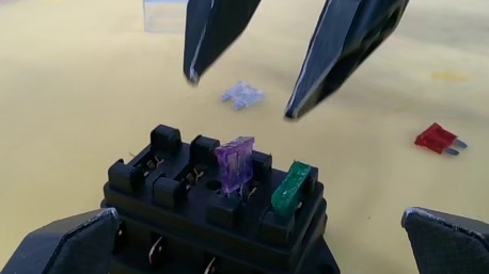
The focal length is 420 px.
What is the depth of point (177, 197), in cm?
12.6
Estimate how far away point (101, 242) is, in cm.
9.0
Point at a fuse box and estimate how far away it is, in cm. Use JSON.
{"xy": [218, 244], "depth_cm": 12.3}
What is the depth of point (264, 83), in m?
0.244
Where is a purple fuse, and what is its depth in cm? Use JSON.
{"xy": [234, 163], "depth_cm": 12.5}
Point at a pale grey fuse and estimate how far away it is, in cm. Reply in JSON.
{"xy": [242, 96], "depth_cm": 23.1}
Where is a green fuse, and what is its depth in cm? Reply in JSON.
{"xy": [293, 187], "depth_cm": 12.0}
